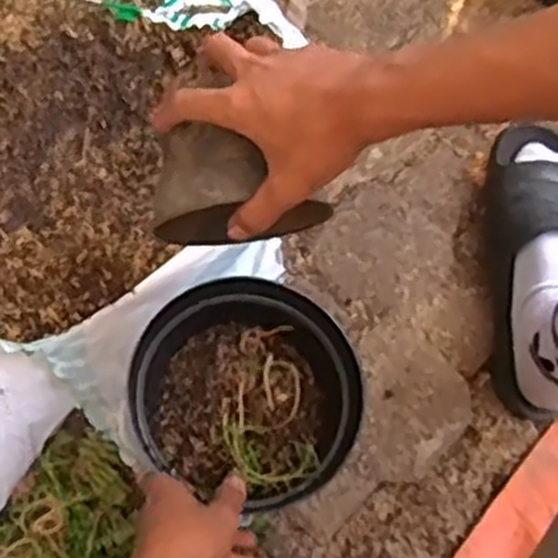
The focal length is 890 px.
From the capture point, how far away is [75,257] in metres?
0.686

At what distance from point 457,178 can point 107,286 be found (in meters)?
0.361

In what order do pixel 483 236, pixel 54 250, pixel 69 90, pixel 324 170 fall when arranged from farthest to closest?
pixel 483 236, pixel 69 90, pixel 54 250, pixel 324 170

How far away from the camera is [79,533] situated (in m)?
0.706

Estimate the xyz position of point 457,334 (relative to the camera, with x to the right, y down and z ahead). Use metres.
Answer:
(0.160, 0.050, 0.822)

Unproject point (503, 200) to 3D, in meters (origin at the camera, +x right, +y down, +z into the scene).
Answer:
(0.202, -0.072, 0.819)

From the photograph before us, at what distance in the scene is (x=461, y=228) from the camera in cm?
85.1

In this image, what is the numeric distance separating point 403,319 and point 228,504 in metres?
0.286

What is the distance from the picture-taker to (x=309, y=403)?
0.720 metres

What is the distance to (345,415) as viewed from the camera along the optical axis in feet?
2.231

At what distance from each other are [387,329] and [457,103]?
39.7 centimetres

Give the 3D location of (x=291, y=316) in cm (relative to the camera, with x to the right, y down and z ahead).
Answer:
(0.9, 3.0, 71.6)

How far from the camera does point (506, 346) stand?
2.652 feet

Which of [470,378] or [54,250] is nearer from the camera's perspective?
[54,250]

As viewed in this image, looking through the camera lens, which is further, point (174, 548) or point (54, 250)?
point (54, 250)

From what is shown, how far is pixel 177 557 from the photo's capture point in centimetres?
52.3

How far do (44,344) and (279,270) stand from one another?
236 mm

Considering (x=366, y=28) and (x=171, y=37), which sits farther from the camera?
(x=366, y=28)

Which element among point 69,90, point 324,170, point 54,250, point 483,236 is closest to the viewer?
point 324,170

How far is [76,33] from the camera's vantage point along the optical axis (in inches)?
28.55

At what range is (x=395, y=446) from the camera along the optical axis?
78.4 centimetres

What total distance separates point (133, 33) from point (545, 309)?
0.417 meters

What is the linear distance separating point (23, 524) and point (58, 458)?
0.061m
